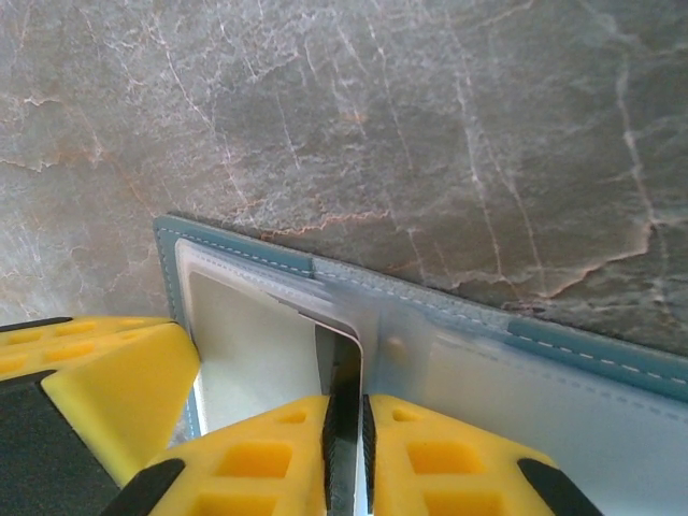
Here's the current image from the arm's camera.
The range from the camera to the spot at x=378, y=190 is 0.080 metres.
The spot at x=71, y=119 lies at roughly 0.129 metres from the camera.
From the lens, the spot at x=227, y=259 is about 0.106 metres away.
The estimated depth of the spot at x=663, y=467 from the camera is 0.065 metres.
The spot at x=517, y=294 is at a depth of 0.073 metres.
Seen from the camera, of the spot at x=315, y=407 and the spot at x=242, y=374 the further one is the spot at x=242, y=374.
